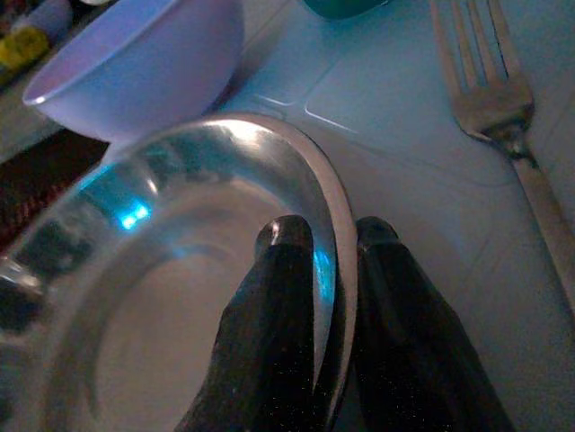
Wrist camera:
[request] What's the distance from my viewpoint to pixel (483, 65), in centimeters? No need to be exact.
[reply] 13 cm
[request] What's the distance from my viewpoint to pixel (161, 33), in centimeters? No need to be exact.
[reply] 15 cm
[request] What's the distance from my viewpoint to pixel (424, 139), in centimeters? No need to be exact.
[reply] 13 cm
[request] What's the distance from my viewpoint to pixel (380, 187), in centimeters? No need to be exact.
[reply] 12 cm
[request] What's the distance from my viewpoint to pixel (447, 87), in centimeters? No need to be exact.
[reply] 13 cm
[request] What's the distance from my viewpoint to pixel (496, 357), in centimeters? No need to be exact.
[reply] 8 cm
